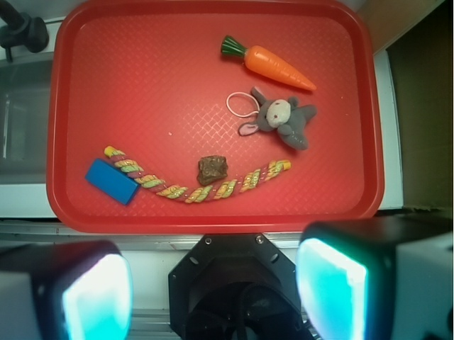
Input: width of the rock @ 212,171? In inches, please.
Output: 1.3 inches.
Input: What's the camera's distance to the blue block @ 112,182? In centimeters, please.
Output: 27.3 centimeters.
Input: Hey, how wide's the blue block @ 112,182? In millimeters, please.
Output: 31 millimeters.
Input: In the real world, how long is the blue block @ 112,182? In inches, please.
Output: 2.5 inches.
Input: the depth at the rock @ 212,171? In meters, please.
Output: 0.266 meters.
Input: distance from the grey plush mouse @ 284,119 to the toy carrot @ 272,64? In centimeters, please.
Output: 7.2 centimeters.
